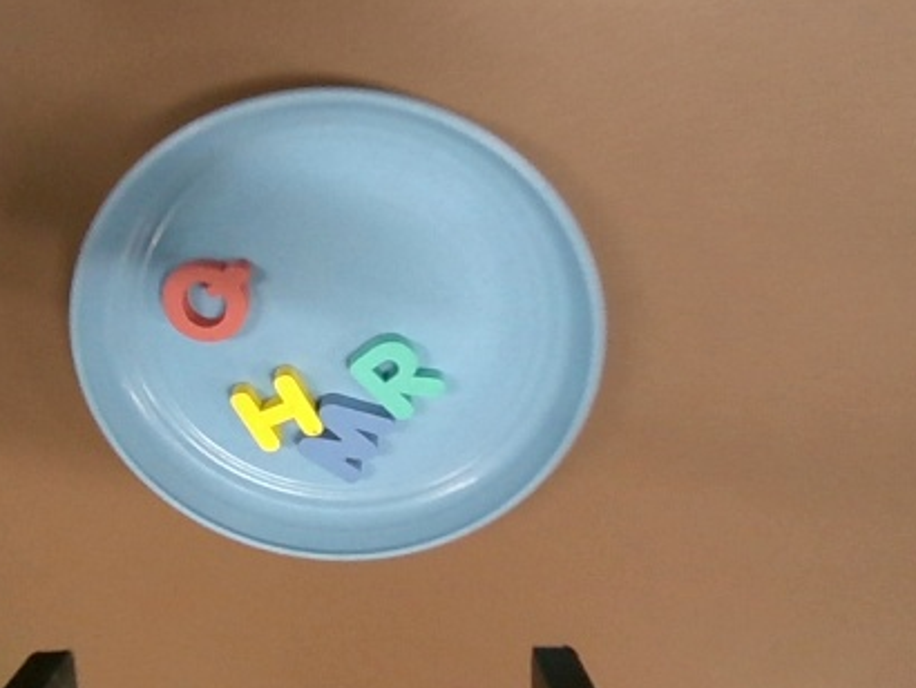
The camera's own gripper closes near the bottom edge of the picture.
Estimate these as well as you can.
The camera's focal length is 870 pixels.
fingertip-to-blue plate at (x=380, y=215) lateral offset = right: 1.9cm
viewer distance to the blue plate = 31.6cm
gripper-frame up/down to the blue plate = up: 9.1cm
